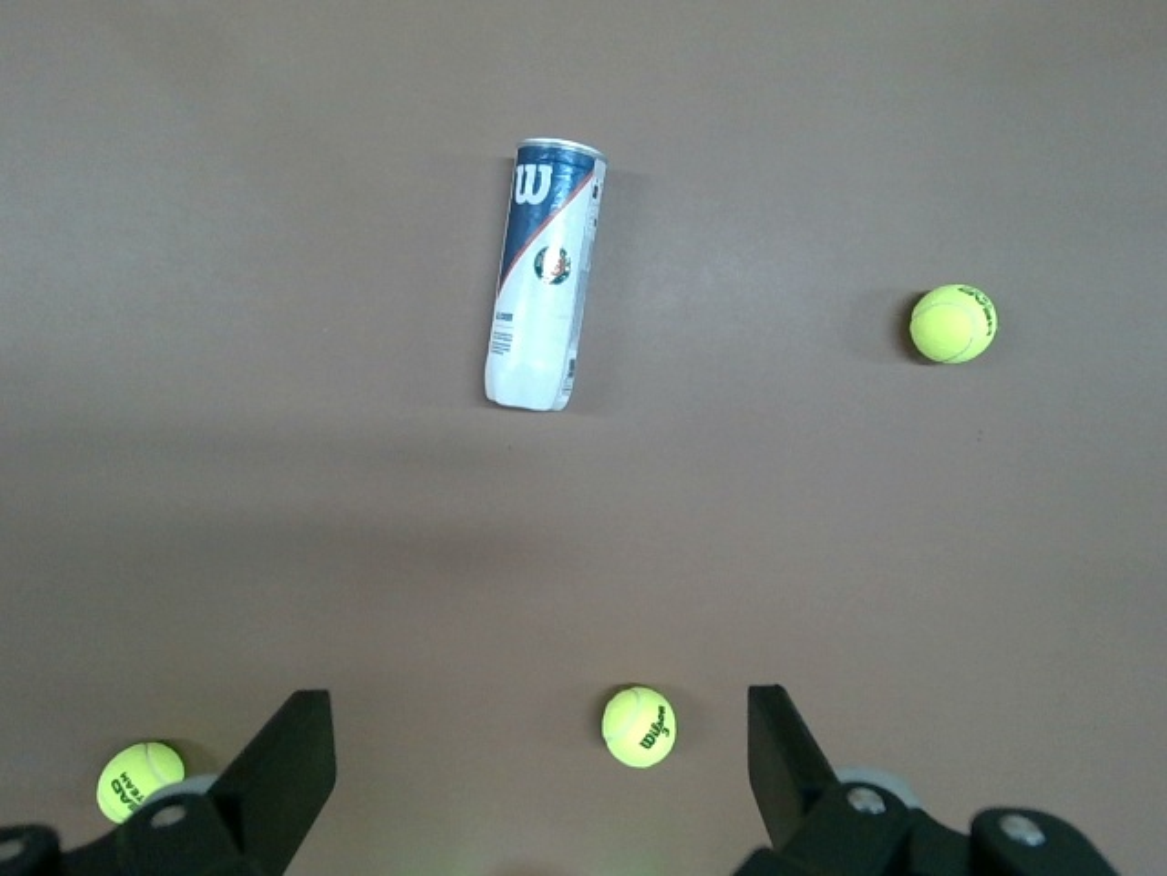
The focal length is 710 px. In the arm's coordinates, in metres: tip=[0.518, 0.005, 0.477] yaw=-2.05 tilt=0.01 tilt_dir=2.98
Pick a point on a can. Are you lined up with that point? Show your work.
Can: pixel (553, 218)
Spot straight below the gripper: (569, 441)
Gap right in the picture ~ -0.008 m
Gap up in the picture ~ 0.184 m
Picture right, in the arm's axes = (cos(yaw), sin(yaw)) = (cos(-2.05), sin(-2.05)) = (-0.461, -0.887)
Picture up, in the arm's axes = (-sin(yaw), cos(yaw)) = (0.887, -0.461)
Move = gap right * picture right + gap up * picture up = -0.008 * (-0.461, -0.887) + 0.184 * (0.887, -0.461) = (0.167, -0.078) m
Goal = tip + move = (0.518, 0.005) + (0.167, -0.078) = (0.685, -0.073) m
Length of the move = sqrt(0.167**2 + (-0.078)**2) = 0.184 m
Lined up (within 0.02 m)? 0.184 >= 0.02, so no
